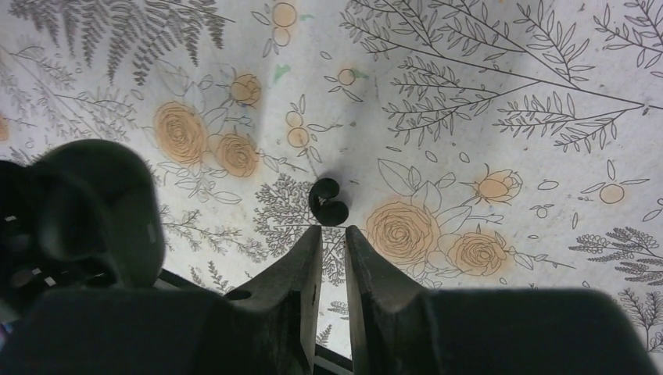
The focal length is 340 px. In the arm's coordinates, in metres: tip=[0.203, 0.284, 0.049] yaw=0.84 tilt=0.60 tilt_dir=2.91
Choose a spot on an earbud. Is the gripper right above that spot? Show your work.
Earbud: at (330, 211)
Spot straight below the gripper: (358, 197)
Gap right in the image: about -0.015 m
Gap up in the image: about -0.006 m
Image right, in the arm's axes = (cos(yaw), sin(yaw)) = (cos(0.84), sin(0.84)) = (0.667, 0.745)
Image up, in the arm's axes = (-sin(yaw), cos(yaw)) = (-0.745, 0.667)
Move = gap right * image right + gap up * image up = -0.015 * (0.667, 0.745) + (-0.006) * (-0.745, 0.667) = (-0.006, -0.015) m
New position = tip + move = (0.203, 0.284) + (-0.006, -0.015) = (0.197, 0.269) m
Length of the move = sqrt((-0.006)^2 + (-0.015)^2) = 0.016 m
Lined up (within 0.02 m)? 0.016 < 0.02, so yes
